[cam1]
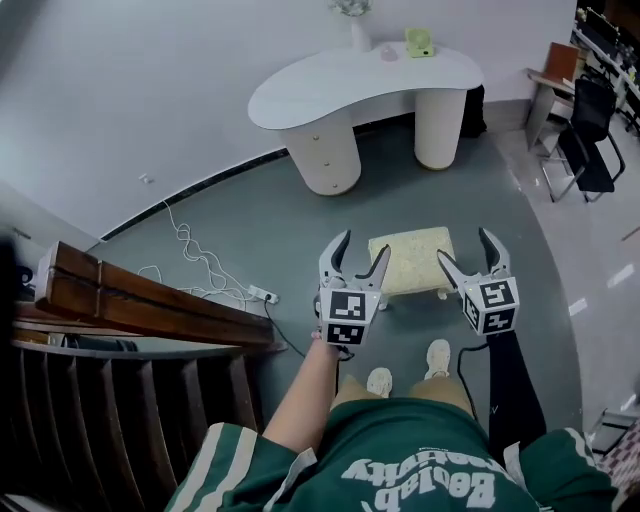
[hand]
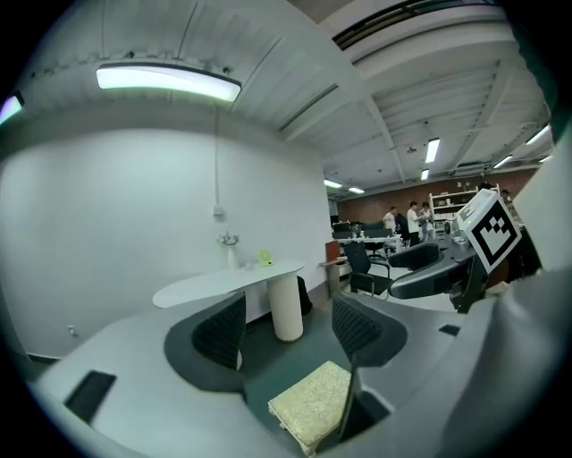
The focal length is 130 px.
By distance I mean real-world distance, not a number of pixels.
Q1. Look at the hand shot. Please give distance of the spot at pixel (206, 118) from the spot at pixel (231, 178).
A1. ~85 cm

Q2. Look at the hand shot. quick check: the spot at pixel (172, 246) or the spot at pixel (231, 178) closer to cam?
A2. The spot at pixel (172, 246) is nearer the lens.

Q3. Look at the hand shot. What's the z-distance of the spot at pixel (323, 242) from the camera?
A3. 246 cm, roughly.

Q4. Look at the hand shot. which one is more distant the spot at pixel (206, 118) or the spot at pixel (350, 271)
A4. My answer is the spot at pixel (350, 271).

